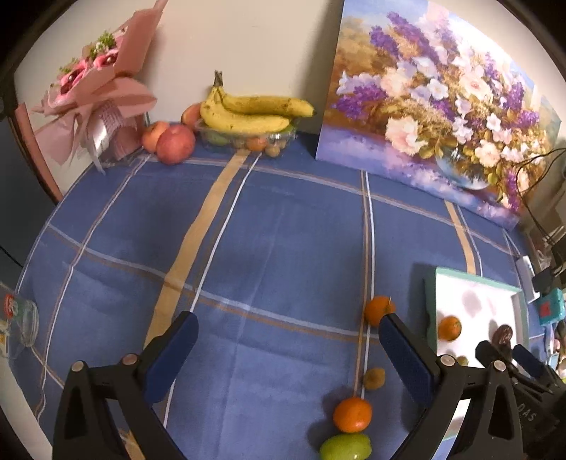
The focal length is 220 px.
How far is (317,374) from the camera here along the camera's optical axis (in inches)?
7.68

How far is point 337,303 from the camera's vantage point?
0.779 ft

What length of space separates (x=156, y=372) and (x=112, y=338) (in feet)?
0.687

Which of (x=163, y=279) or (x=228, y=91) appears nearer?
(x=163, y=279)

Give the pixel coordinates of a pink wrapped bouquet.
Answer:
[96, 103]

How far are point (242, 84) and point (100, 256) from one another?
1.301 ft

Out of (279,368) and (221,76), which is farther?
(221,76)

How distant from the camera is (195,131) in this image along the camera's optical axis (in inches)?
13.50

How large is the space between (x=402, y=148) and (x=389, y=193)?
9.2cm

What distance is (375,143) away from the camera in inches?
12.93

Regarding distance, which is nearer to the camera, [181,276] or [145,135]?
[181,276]

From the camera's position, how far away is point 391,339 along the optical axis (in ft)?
0.289

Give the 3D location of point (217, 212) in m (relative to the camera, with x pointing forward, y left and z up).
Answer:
(0.287, 0.095, 0.050)

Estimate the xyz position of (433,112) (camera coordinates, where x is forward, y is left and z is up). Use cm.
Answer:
(25.6, -25.5, 23.5)

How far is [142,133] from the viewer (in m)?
0.333

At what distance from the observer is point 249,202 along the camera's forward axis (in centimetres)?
30.2

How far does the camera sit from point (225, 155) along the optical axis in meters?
0.359

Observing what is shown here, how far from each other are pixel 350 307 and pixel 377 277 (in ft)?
0.186
